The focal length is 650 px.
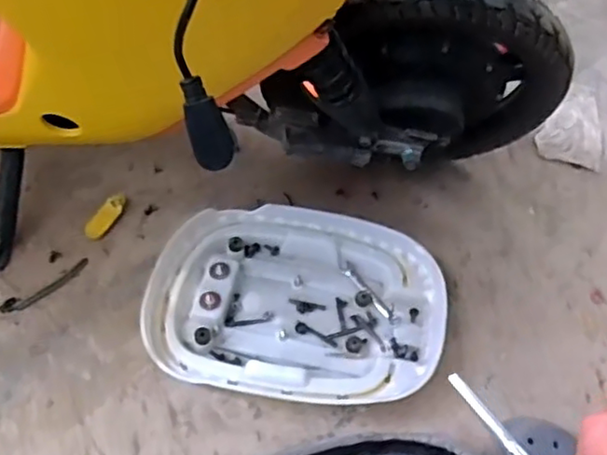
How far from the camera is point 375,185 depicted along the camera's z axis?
3.168 ft

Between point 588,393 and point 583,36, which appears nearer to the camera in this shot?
point 588,393

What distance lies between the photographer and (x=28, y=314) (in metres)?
0.830

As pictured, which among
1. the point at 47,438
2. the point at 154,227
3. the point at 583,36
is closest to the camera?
the point at 47,438

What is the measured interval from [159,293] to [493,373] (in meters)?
0.423

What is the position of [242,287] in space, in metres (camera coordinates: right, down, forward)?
(-0.078, 0.078, 0.849)

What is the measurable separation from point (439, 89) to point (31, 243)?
57.1 cm

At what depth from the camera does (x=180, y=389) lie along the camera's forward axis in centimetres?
77.6

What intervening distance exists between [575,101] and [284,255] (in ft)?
1.911

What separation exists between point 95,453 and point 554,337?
1.844 ft

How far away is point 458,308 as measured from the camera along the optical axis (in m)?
0.841

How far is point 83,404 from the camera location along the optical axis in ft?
2.481

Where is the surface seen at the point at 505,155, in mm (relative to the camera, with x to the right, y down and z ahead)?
(318, -114, 1020)

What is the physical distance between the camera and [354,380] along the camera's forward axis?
75.2 cm

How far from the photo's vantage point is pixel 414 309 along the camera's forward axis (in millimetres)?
821

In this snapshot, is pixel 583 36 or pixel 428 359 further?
pixel 583 36

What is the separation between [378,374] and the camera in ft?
2.486

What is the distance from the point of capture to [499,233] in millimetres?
911

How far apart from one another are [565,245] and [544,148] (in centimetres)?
19.5

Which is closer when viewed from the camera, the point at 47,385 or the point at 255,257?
the point at 47,385

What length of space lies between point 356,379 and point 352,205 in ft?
0.933

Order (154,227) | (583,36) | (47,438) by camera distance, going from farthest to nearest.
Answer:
(583,36)
(154,227)
(47,438)

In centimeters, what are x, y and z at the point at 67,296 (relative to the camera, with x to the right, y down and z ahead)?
(-30.1, 8.8, 84.7)
